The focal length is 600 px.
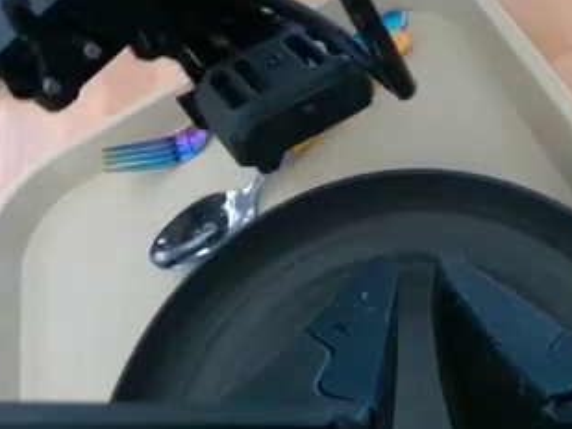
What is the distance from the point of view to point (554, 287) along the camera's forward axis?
0.229m

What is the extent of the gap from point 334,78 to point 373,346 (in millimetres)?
137

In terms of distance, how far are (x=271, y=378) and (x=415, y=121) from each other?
0.925ft

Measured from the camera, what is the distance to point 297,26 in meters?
0.209

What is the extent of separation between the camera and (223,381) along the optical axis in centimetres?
27.8

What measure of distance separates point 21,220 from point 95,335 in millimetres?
112

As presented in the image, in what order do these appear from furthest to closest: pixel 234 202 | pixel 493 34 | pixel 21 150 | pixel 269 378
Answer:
pixel 21 150
pixel 234 202
pixel 493 34
pixel 269 378

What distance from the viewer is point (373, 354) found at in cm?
6.9

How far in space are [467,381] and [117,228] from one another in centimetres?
33.9

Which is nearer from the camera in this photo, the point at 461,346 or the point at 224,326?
the point at 461,346

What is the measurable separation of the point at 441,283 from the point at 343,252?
18.0cm

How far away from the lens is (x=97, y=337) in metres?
0.360

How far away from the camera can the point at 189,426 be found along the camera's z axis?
3.6cm

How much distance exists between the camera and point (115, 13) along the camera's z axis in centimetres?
21.6

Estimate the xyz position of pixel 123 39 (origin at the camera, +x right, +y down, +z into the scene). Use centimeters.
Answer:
(-5.8, -6.4, 22.3)

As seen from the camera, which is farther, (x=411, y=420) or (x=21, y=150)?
(x=21, y=150)

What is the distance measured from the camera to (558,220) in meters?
0.222

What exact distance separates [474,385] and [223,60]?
0.161m

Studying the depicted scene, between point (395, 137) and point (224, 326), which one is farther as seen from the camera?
point (395, 137)

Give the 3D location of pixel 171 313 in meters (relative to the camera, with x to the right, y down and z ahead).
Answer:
(-0.049, 0.043, 0.274)

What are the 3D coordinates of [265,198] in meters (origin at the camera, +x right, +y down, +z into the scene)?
(-0.011, -0.009, 0.351)

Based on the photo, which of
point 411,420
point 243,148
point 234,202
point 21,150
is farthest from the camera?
point 21,150

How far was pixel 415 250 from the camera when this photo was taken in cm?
26.4
